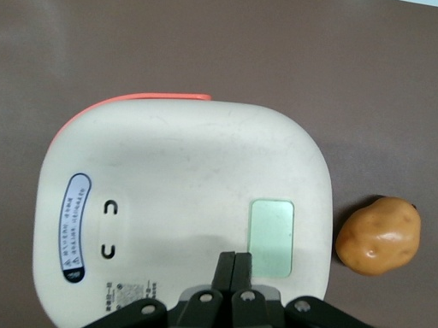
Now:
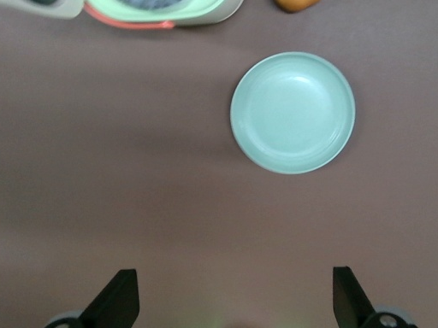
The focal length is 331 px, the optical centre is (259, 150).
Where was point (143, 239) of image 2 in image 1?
out of view
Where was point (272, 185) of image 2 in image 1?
out of view
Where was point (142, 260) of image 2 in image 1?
out of view
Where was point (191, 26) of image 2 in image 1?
hidden
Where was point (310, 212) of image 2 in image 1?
out of view
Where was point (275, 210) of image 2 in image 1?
out of view
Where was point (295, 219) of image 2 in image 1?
out of view
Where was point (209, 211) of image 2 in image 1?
out of view
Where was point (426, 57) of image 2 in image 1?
out of view
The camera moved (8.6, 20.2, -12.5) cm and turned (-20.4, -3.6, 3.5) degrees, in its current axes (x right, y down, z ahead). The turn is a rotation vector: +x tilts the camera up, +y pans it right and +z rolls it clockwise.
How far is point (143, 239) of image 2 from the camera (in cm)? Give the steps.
Same point in image 1: out of view, so can't triangulate
Estimated depth ≈ 63.8 cm
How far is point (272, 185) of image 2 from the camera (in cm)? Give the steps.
Same point in image 1: out of view, so can't triangulate
Estimated depth ≈ 58.8 cm
